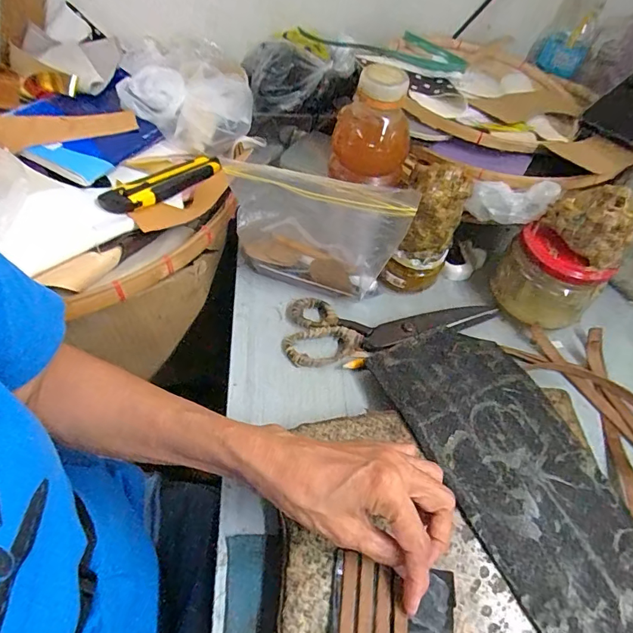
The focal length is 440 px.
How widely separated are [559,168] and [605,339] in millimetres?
187

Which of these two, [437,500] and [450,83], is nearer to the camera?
[437,500]

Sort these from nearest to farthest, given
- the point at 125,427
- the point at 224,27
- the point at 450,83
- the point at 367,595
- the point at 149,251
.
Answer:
1. the point at 367,595
2. the point at 125,427
3. the point at 149,251
4. the point at 450,83
5. the point at 224,27

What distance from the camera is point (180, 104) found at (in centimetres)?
51.6

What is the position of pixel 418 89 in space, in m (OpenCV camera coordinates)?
(0.111, -0.248, 0.483)

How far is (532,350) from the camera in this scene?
1.483 ft

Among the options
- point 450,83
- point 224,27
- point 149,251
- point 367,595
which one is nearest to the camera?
point 367,595

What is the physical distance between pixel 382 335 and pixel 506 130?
25.5cm

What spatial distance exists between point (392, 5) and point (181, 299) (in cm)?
57.4

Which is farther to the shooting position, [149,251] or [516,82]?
[516,82]

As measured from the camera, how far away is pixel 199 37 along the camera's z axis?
0.57m

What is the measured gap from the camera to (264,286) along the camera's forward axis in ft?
1.56

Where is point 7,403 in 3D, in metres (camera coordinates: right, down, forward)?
(-0.167, 0.047, 0.240)

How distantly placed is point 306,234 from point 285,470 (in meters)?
0.25

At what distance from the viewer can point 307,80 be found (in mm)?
546

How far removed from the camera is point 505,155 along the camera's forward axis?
466 millimetres

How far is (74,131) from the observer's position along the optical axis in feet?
1.63

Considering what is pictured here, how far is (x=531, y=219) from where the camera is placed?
428mm

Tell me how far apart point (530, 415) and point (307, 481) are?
211 millimetres

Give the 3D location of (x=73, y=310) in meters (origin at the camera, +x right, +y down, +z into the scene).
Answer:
(-0.208, -0.005, 0.378)

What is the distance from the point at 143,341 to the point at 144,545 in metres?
0.21

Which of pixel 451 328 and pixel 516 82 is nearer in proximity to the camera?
pixel 451 328

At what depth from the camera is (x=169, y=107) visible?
0.52m
